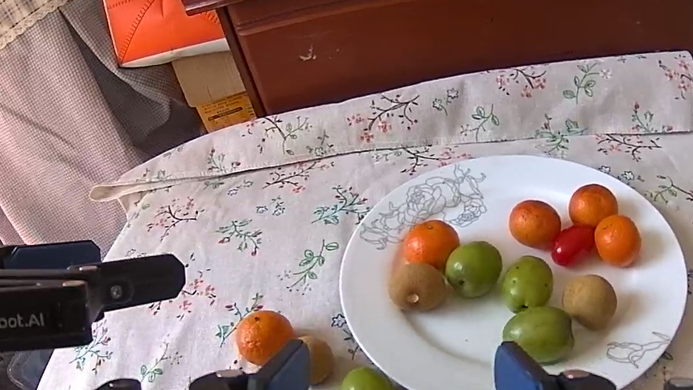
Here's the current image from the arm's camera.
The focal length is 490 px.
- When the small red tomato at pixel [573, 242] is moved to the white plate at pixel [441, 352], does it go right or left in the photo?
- left
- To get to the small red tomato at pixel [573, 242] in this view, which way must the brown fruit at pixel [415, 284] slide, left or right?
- right
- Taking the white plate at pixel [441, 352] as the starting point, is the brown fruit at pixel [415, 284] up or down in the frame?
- up
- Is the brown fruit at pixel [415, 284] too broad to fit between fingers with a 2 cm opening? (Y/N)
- Y
